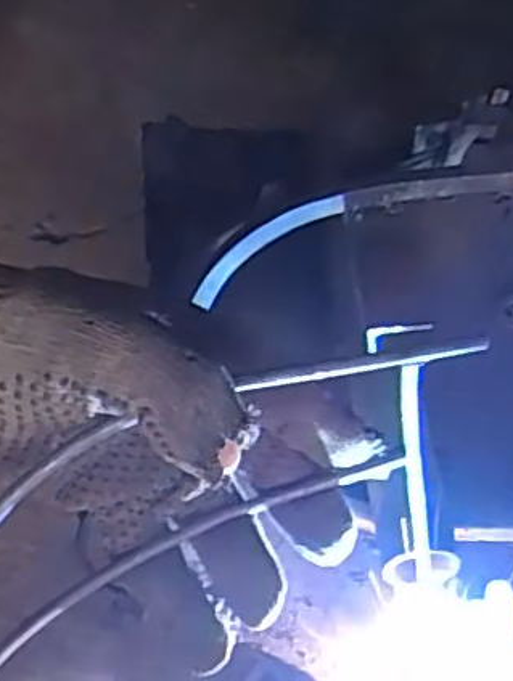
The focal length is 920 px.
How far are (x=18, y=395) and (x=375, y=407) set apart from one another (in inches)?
5.05

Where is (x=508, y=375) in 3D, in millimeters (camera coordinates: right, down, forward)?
(139, 19, 506)

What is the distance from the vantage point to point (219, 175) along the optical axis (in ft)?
2.06

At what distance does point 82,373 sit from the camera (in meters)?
0.26

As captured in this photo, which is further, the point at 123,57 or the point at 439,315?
the point at 123,57

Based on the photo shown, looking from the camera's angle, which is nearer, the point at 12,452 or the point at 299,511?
the point at 12,452

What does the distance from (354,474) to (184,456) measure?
96 millimetres

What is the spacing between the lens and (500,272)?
543mm

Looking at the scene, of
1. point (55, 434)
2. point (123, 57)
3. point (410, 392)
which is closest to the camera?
point (55, 434)

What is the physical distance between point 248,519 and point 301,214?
151mm

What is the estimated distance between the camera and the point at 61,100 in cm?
218.3

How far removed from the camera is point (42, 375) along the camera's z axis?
0.26 metres

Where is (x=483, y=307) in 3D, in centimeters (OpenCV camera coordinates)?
(13.0, -1.9, 53.1)

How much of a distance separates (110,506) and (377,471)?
99 mm

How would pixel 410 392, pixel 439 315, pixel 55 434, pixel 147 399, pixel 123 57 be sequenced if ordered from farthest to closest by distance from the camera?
1. pixel 123 57
2. pixel 439 315
3. pixel 410 392
4. pixel 55 434
5. pixel 147 399

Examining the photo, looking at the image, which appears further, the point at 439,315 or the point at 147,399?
the point at 439,315

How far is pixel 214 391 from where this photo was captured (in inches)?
10.18

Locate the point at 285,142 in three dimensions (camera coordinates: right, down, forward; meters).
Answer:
(0.019, -0.130, 0.613)

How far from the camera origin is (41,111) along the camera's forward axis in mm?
2210

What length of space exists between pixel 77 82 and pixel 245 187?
1.62 m

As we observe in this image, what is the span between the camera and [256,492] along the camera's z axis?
1.107ft

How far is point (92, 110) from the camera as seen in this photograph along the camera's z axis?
217.5 cm

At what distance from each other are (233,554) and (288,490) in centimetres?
3.1
